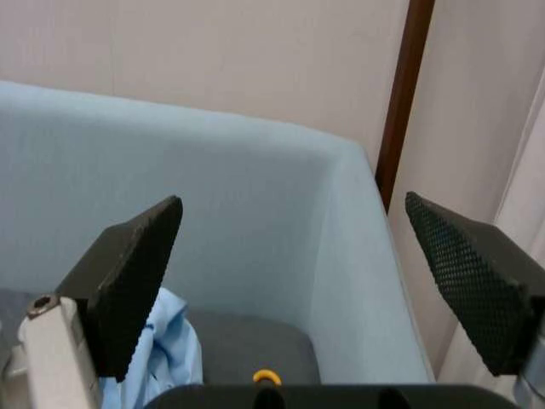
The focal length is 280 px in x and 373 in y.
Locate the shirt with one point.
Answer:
(162,349)

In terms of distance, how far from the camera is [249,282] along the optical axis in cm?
70.2

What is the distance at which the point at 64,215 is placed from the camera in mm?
681

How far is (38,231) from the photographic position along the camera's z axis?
2.268 ft

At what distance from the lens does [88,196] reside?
66.9 centimetres

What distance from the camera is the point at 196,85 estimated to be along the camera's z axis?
25.24 inches

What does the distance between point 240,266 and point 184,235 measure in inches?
5.79

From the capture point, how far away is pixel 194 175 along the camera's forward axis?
629 mm

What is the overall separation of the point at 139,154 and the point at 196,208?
0.513 ft

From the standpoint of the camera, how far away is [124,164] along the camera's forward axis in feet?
2.095

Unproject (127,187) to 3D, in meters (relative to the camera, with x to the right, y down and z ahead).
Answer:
(-0.336, -0.031, 0.650)

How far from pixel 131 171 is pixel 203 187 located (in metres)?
0.171

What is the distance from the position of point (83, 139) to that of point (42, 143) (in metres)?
0.100

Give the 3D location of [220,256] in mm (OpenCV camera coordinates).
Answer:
(-121, 95, 684)

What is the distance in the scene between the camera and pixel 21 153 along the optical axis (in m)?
0.650
